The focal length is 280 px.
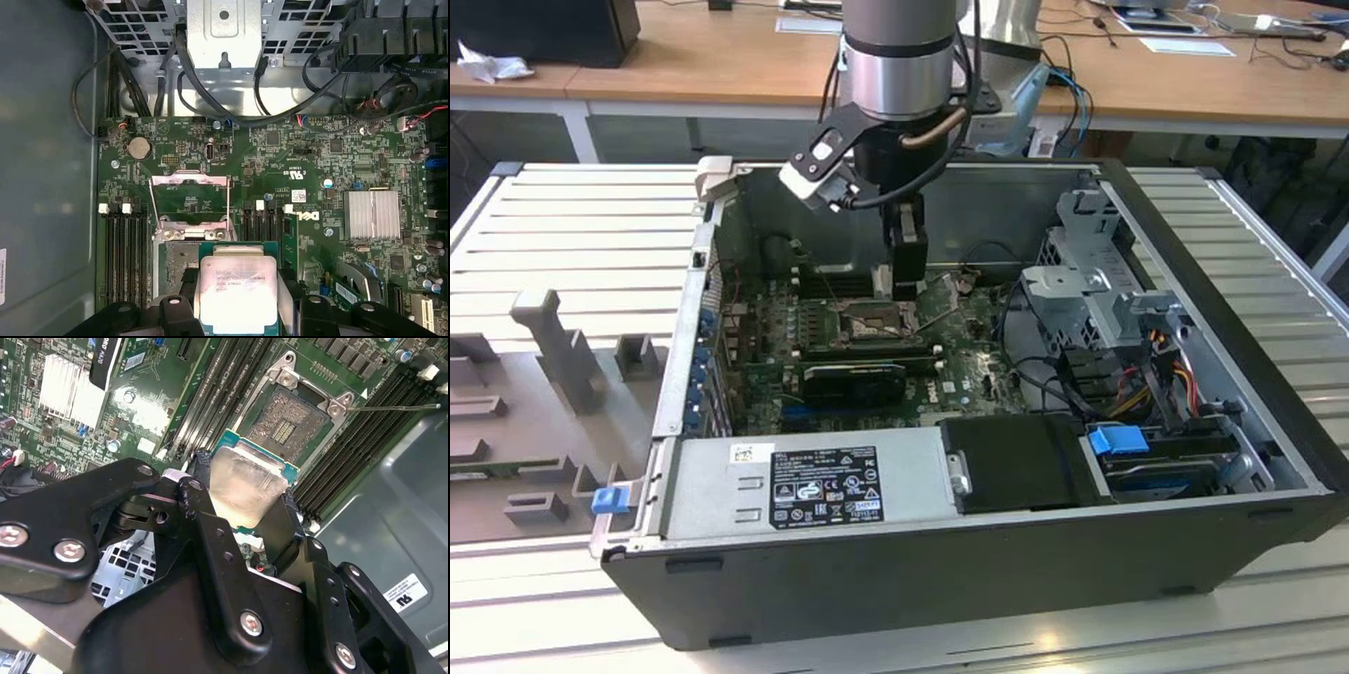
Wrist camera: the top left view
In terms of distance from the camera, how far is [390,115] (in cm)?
25.2

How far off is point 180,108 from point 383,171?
0.20 m

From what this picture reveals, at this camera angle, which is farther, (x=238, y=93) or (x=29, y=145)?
(x=238, y=93)

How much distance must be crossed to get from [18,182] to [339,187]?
0.798 feet

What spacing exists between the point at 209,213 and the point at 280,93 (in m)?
0.14

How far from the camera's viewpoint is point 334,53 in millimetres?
212

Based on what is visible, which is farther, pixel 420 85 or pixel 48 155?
pixel 420 85

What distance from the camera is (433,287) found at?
242mm

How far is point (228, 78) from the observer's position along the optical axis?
275 mm

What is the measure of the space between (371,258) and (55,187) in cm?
26.8

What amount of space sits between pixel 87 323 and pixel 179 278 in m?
0.16

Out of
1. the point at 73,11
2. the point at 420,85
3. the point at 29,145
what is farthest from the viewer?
the point at 420,85

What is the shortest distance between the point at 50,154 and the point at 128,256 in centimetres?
11.1

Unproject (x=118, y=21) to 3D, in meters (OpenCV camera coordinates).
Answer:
(-0.081, -0.117, 0.216)

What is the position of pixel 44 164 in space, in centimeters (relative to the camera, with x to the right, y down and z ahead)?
(-11.9, -0.4, 18.4)

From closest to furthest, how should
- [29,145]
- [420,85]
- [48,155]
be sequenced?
[29,145]
[48,155]
[420,85]

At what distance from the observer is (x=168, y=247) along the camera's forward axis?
0.25 metres

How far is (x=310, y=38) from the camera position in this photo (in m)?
0.24

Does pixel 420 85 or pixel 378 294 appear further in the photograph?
pixel 420 85

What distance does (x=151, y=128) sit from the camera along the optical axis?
0.26m

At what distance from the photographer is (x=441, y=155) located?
0.24 meters

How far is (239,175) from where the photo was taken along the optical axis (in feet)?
0.84

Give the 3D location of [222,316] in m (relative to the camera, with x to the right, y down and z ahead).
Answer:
(0.000, 0.081, 0.153)
